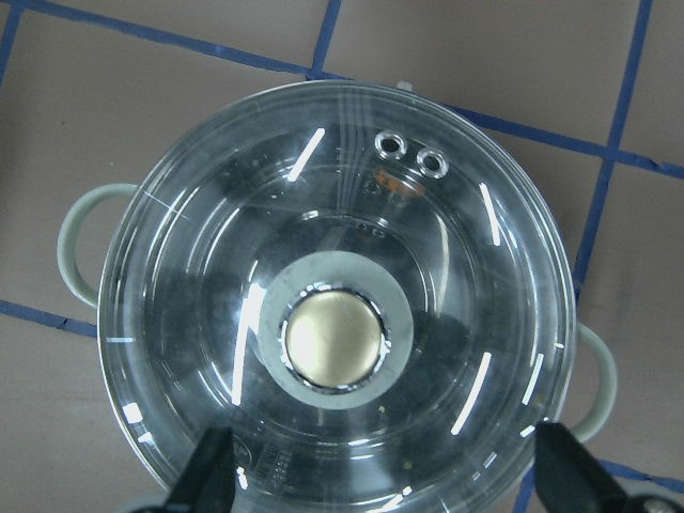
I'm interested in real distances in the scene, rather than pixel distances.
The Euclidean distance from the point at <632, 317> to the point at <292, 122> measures 302 millimeters.
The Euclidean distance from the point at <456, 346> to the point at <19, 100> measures 379 millimeters.
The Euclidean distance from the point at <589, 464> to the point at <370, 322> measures 91 millimeters.
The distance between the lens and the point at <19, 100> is 388 millimeters.
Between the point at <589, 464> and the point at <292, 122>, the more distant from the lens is the point at <292, 122>.
